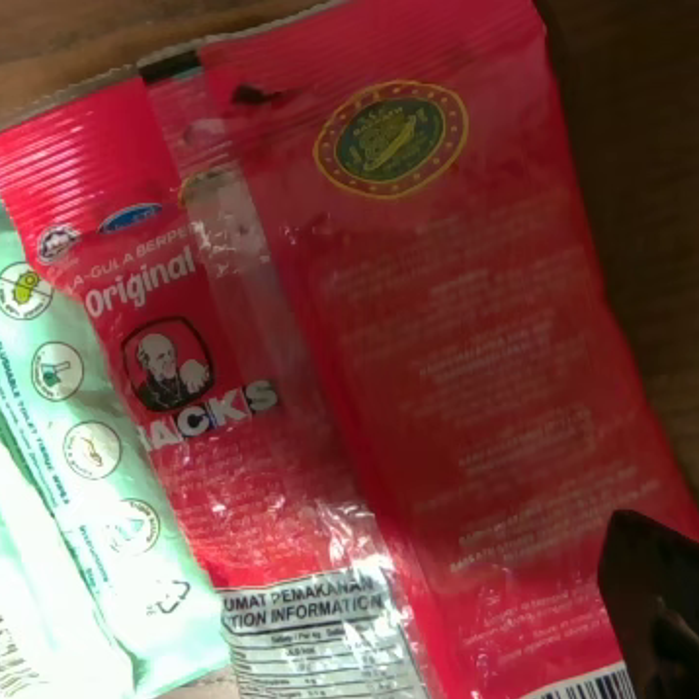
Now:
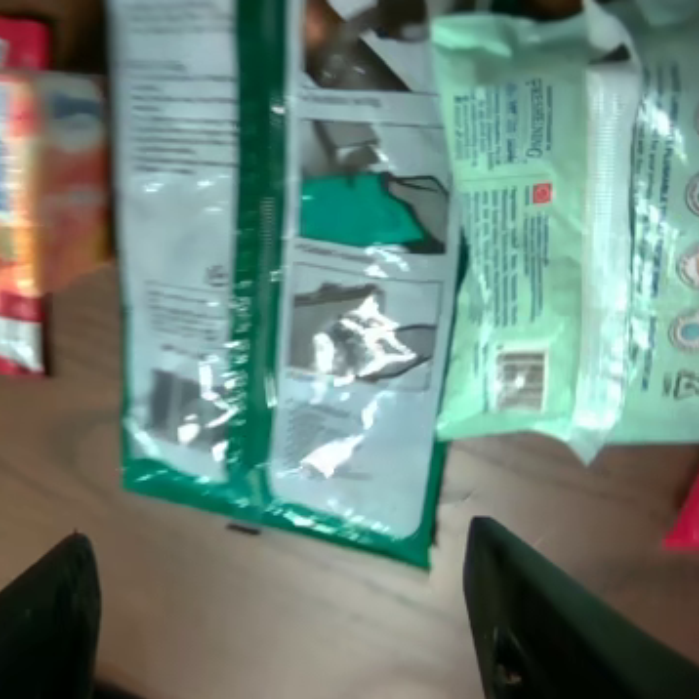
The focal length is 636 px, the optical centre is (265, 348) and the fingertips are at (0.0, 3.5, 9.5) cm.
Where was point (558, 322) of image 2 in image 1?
out of view
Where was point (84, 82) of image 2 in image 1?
out of view
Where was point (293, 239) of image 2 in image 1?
out of view
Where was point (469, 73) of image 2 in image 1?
out of view
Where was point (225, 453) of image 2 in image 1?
out of view
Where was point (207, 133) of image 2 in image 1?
out of view
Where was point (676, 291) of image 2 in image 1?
[83, 489]
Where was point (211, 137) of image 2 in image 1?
out of view
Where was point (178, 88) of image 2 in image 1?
out of view
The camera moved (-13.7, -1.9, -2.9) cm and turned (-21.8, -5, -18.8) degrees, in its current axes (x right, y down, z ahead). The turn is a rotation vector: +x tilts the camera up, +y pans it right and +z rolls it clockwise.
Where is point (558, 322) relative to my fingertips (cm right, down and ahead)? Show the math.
In image 1: out of view, so can't triangulate
Estimated depth ≈ 18.3 cm
Right of the camera = (x - centre x) · depth / focal length = (558 - 265) · 18.3 / 636 = 8.4 cm
Down from the camera = (y - centre y) · depth / focal length = (322 - 348) · 18.3 / 636 = -0.7 cm
From the fingertips = (right, down, depth) - fingertips = (8.4, -0.7, 18.3) - (0.0, 3.5, 9.5) = (8.4, -4.2, 8.8) cm
Between the fingers? no
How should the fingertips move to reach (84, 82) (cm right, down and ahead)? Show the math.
In image 1: out of view, so can't triangulate
Estimated depth ≈ 22.1 cm
Right of the camera = (x - centre x) · depth / focal length = (84 - 265) · 22.1 / 636 = -6.3 cm
Down from the camera = (y - centre y) · depth / focal length = (82 - 348) · 22.1 / 636 = -9.2 cm
From the fingertips = (right, down, depth) - fingertips = (-6.3, -9.2, 22.1) - (0.0, 3.5, 9.5) = (-6.3, -12.7, 12.6) cm
Between the fingers? no
